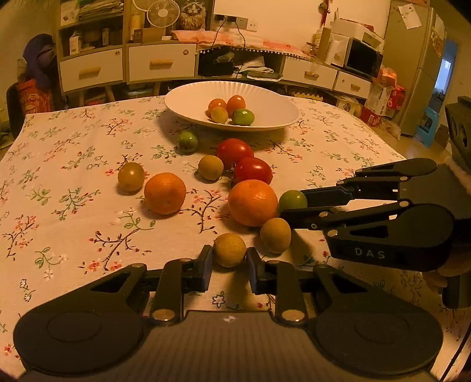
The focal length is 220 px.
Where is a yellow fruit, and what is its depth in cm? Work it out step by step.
Pixel: (275, 232)
Edges: (267, 221), (286, 249)
Span in pixels = sqrt((286 - 267)**2 + (249 - 221)**2) = 34 px
True span ~ 2.7 cm
Depth = focal length * true span / span in pixels = 220 * 2.7 / 34 = 17.5 cm
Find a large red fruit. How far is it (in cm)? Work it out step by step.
Pixel: (231, 150)
Edges: (219, 158), (247, 144)
Span in pixels = sqrt((247 - 219)**2 + (158 - 144)**2) = 31 px
True span ~ 3.4 cm
Depth = focal length * true span / span in pixels = 220 * 3.4 / 31 = 24.1 cm
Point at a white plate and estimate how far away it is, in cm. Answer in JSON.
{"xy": [275, 112], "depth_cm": 34.0}
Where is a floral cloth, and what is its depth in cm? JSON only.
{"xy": [69, 228], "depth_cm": 16.2}
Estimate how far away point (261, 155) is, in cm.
27.1
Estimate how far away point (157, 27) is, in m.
0.822
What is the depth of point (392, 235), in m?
0.096
